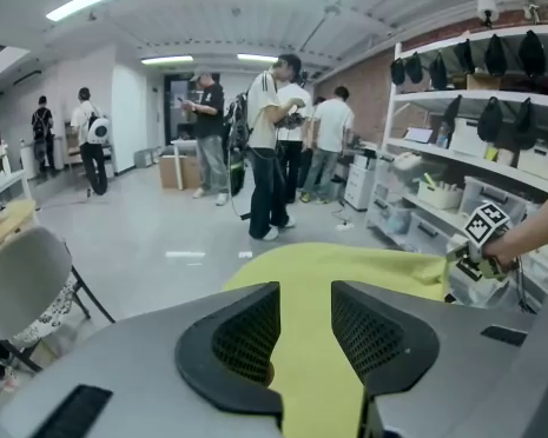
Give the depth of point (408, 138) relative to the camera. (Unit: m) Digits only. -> 1.33
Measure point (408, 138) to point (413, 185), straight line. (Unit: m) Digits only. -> 0.55
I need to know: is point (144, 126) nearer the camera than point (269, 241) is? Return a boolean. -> False
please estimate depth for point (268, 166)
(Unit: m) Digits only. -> 1.29
